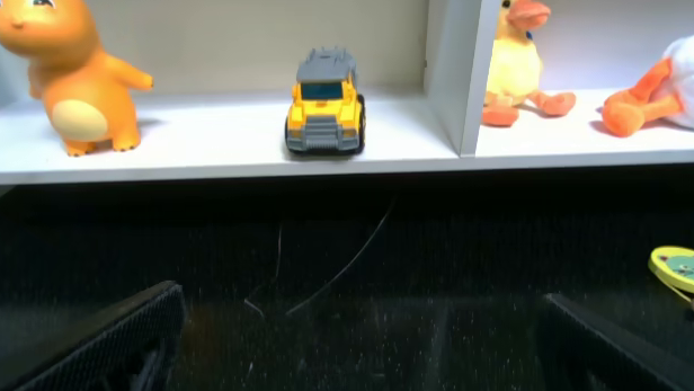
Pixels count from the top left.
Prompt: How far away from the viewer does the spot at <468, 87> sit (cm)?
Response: around 26.9cm

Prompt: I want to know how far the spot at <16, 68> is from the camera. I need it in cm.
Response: around 43.7cm

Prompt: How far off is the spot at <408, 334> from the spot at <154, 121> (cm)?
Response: around 32.9cm

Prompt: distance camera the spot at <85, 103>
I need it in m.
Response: around 0.293m

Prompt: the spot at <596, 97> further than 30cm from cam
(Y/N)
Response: Y

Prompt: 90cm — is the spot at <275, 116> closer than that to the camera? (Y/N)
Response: Y

